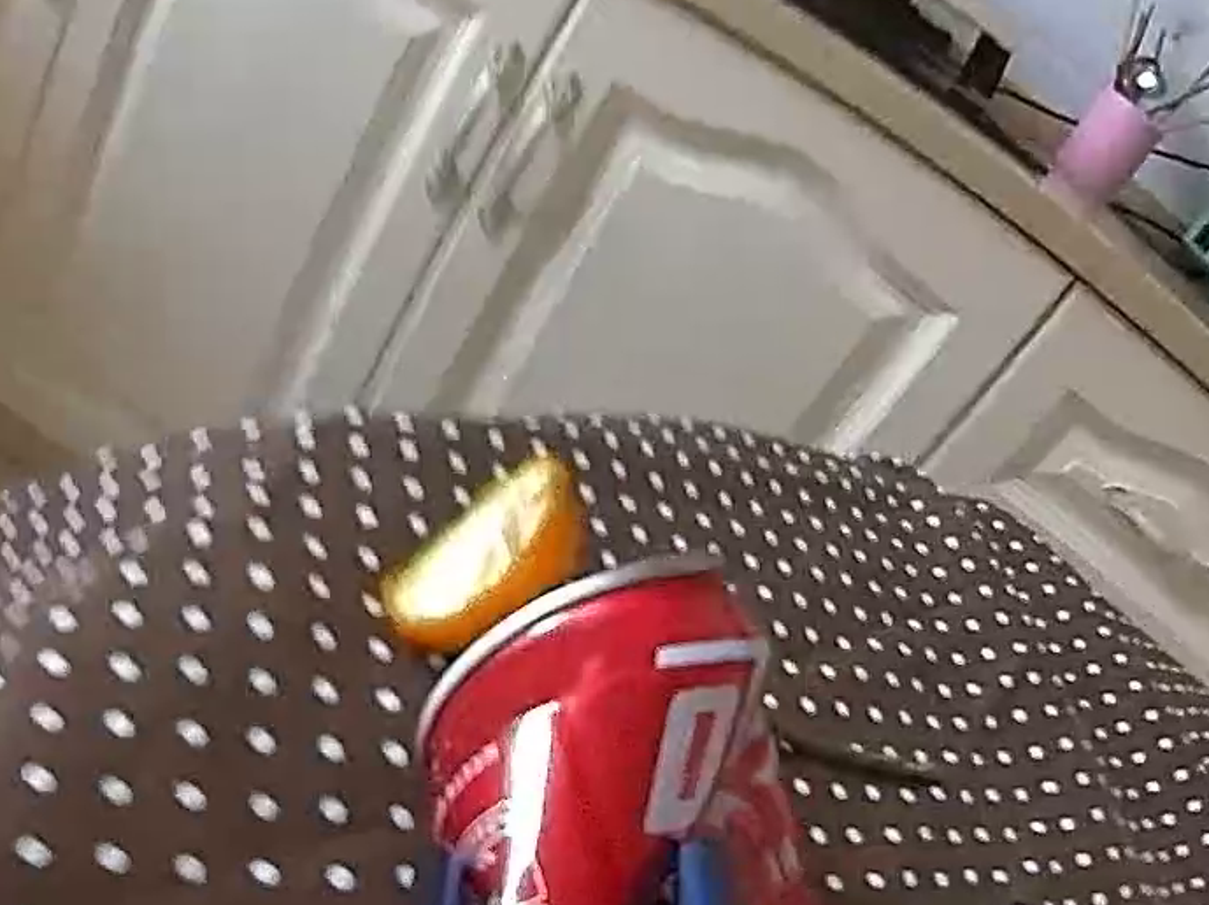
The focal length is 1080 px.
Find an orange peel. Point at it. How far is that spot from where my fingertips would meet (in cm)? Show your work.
Where the fingertips would meet: at (562, 885), depth ≈ 13.1 cm
Orange peel: at (483, 556), depth ≈ 19.1 cm
Ahead = object depth - fingertip depth = 19.1 - 13.1 = 6.0 cm
Right of the fingertips ≈ -1.4 cm
Down from the fingertips ≈ -4.3 cm
Straight-line distance = sqrt(ahead^2 + right^2 + down^2) = sqrt(6.0^2 + (-1.4)^2 + (-4.3)^2) = 7.5 cm
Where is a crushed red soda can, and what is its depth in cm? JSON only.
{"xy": [606, 732], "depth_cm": 12.7}
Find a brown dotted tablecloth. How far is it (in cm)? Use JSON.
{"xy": [65, 837], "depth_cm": 14.1}
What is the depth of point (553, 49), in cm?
69.9
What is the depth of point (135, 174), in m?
0.839
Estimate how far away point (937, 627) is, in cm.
30.8
